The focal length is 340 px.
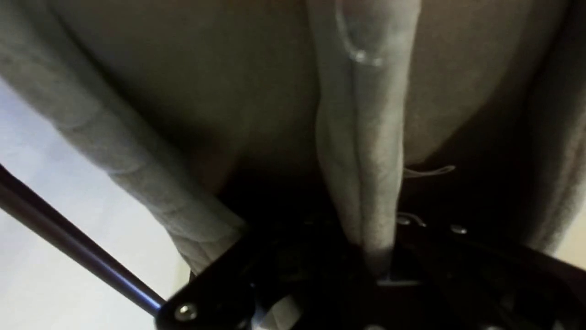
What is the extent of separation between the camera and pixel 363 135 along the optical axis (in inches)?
3.59

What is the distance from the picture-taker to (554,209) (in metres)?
0.117

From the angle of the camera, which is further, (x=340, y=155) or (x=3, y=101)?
(x=3, y=101)

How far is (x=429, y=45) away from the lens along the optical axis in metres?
0.098

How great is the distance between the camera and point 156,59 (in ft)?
0.322

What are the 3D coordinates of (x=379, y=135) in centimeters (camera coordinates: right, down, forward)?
(2.3, -0.8, 9.1)

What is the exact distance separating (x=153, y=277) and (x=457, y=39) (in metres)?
0.867

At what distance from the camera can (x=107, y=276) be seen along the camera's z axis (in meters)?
0.223

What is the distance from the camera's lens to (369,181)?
9.5cm

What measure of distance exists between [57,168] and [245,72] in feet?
2.065

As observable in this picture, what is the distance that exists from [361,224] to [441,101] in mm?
50

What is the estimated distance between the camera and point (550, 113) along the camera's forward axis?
0.109 m

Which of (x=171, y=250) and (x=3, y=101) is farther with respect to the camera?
(x=171, y=250)

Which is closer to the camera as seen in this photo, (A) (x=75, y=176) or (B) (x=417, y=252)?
(B) (x=417, y=252)

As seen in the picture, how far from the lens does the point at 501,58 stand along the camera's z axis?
10.3cm

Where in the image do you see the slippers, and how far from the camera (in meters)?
(366,151), 0.092 meters

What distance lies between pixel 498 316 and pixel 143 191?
10.1 cm

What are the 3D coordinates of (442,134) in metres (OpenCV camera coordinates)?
(0.053, -0.012, 0.122)
